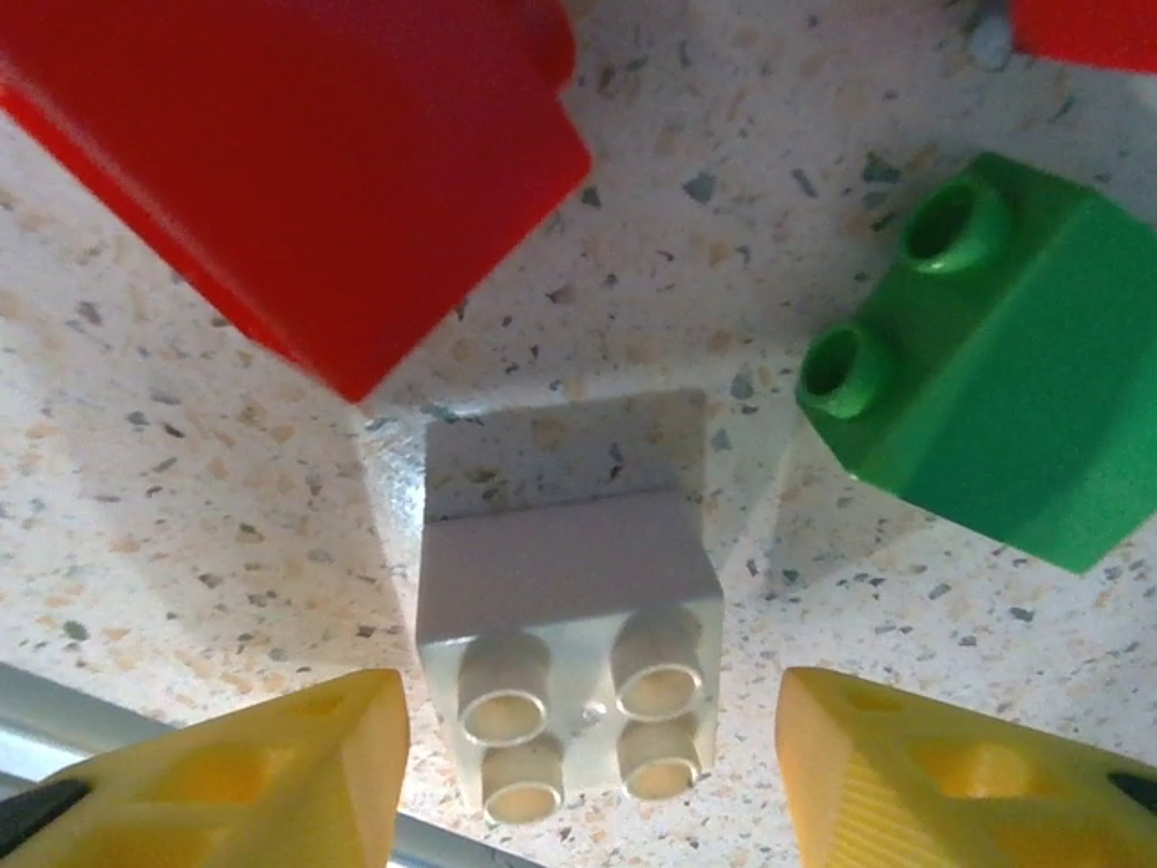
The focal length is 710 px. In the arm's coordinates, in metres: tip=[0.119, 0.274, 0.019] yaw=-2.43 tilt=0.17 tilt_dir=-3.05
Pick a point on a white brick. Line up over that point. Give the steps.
White brick: at (570, 669)
Where the gripper would land: (591, 704)
Gap right in the image ≈ -0.004 m
Gap up in the image ≈ 0.019 m
Image right, in the arm's axes = (cos(yaw), sin(yaw)) = (cos(-2.43), sin(-2.43)) = (-0.757, -0.653)
Image up, in the arm's axes = (-sin(yaw), cos(yaw)) = (0.653, -0.757)
Move = gap right × image right + gap up × image up = -0.004 × (-0.757, -0.653) + 0.019 × (0.653, -0.757) = (0.015, -0.012) m
Goal = tip + move = (0.119, 0.274) + (0.015, -0.012) = (0.134, 0.262) m
Distance to move = √(0.015² + (-0.012)²) = 0.019 m
Lined up before the move (within 0.02 m)? 0.019 < 0.02, so yes
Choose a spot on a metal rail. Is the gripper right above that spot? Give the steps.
Metal rail: at (73, 724)
Where the gripper would land: (591, 704)
Gap right in the image ≈ -0.070 m
Gap up in the image ≈ -0.004 m
Image right, in the arm's axes = (cos(yaw), sin(yaw)) = (cos(-2.43), sin(-2.43)) = (-0.757, -0.653)
Image up, in the arm's axes = (-sin(yaw), cos(yaw)) = (0.653, -0.757)
Move = gap right × image right + gap up × image up = -0.070 × (-0.757, -0.653) + (-0.004) × (0.653, -0.757) = (0.050, 0.049) m
Goal = tip + move = (0.119, 0.274) + (0.050, 0.049) = (0.169, 0.323) m
Distance to move = √(0.050² + 0.049²) = 0.070 m
Lined up (within 0.02 m)? 0.070 ≥ 0.02, so no
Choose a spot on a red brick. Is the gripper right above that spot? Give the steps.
Red brick: at (308, 163)
Where the gripper would land: (591, 704)
Gap right in the image ≈ -0.017 m
Gap up in the image ≈ 0.073 m
Image right, in the arm's axes = (cos(yaw), sin(yaw)) = (cos(-2.43), sin(-2.43)) = (-0.757, -0.653)
Image up, in the arm's axes = (-sin(yaw), cos(yaw)) = (0.653, -0.757)
Move = gap right × image right + gap up × image up = -0.017 × (-0.757, -0.653) + 0.073 × (0.653, -0.757) = (0.061, -0.044) m
Goal = tip + move = (0.119, 0.274) + (0.061, -0.044) = (0.180, 0.230) m
Distance to move = √(0.061² + (-0.044)²) = 0.075 m
Lined up (within 0.02 m)? 0.075 ≥ 0.02, so no
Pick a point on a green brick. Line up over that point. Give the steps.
Green brick: at (986, 398)
Where the gripper would land: (591, 704)
Gap right in the image ≈ 0.036 m
Gap up in the image ≈ 0.047 m
Image right, in the arm's axes = (cos(yaw), sin(yaw)) = (cos(-2.43), sin(-2.43)) = (-0.757, -0.653)
Image up, in the arm's axes = (-sin(yaw), cos(yaw)) = (0.653, -0.757)
Move = gap right × image right + gap up × image up = 0.036 × (-0.757, -0.653) + 0.047 × (0.653, -0.757) = (0.003, -0.059) m
Goal = tip + move = (0.119, 0.274) + (0.003, -0.059) = (0.122, 0.215) m
Distance to move = √(0.003² + (-0.059)²) = 0.059 m
Lined up before the move (within 0.02 m)? 0.059 ≥ 0.02, so no
